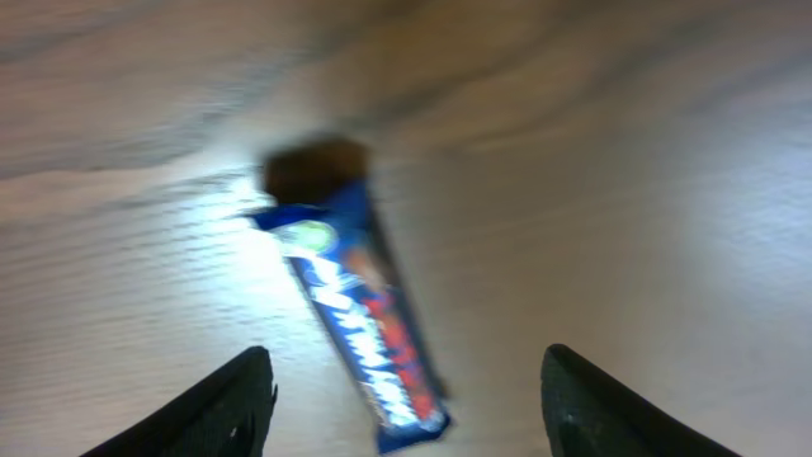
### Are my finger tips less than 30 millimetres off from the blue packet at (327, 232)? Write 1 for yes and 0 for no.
0

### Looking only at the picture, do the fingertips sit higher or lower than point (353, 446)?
higher

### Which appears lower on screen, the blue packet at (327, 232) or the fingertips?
the fingertips

